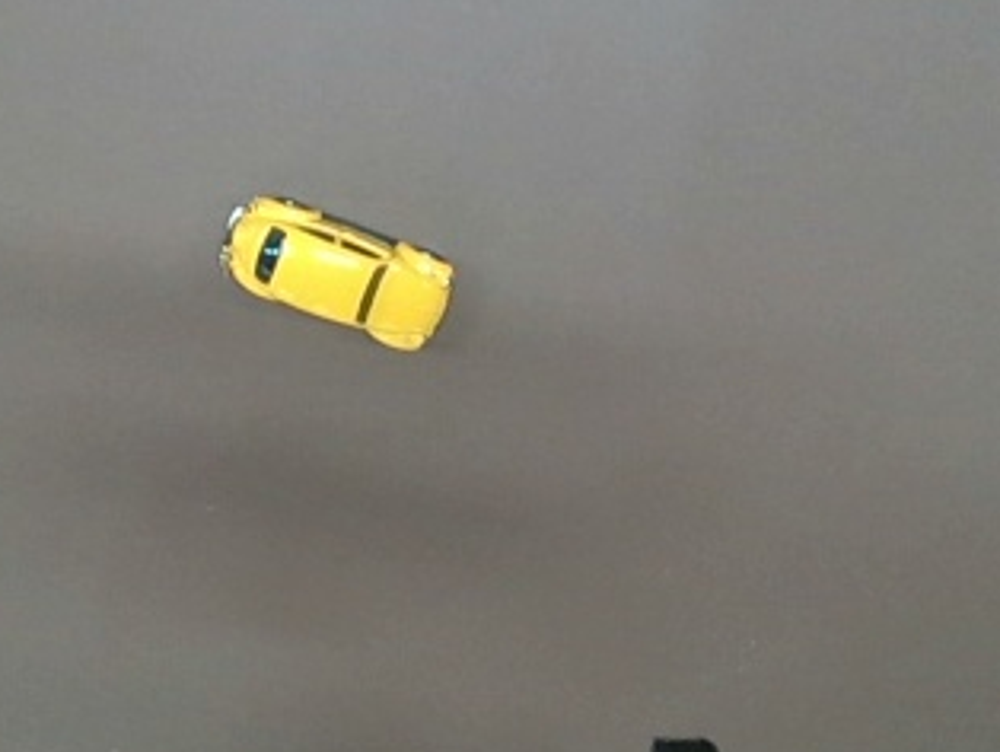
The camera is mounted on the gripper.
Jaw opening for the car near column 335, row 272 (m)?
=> About 0.046 m
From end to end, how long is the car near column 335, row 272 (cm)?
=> About 10.6 cm
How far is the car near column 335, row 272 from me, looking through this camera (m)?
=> About 0.565 m
